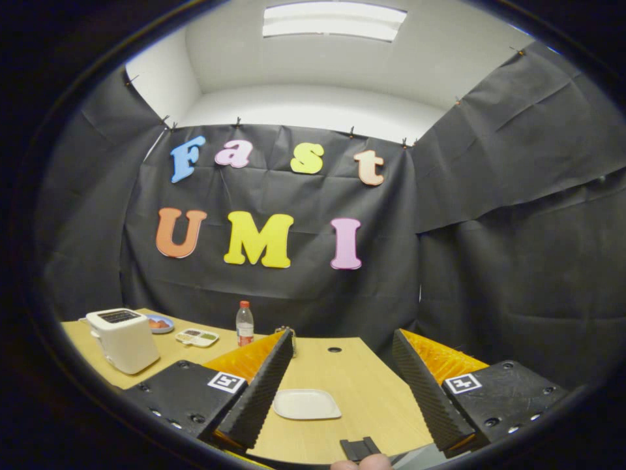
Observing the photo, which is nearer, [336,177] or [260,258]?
[260,258]

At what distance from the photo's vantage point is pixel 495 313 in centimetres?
46.6

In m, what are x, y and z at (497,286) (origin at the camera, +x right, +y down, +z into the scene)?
(0.616, 0.205, 0.488)

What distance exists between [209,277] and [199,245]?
202 millimetres

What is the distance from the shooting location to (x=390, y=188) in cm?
119.1

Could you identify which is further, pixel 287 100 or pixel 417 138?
pixel 287 100

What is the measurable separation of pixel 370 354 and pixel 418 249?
74.7 cm

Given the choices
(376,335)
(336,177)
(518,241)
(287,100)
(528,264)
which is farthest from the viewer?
(287,100)

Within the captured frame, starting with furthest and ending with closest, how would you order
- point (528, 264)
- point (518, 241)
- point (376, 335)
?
point (376, 335) → point (518, 241) → point (528, 264)

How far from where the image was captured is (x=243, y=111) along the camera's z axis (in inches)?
57.94

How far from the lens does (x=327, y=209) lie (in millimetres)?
1165

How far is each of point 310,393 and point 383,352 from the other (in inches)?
30.88

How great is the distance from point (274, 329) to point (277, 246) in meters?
0.507

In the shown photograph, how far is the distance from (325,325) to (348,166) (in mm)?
1069

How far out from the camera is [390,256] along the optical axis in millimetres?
1105

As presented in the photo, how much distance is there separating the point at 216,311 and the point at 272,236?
561mm

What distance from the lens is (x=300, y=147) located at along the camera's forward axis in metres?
1.218

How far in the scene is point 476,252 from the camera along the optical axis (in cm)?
62.4

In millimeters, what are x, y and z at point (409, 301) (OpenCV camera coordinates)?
(528, 435, 1030)

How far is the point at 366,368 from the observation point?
526mm

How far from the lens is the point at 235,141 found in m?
1.170

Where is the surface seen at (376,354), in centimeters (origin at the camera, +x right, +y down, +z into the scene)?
(33.1, 79.2, 98.5)

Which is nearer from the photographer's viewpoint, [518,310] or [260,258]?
[518,310]
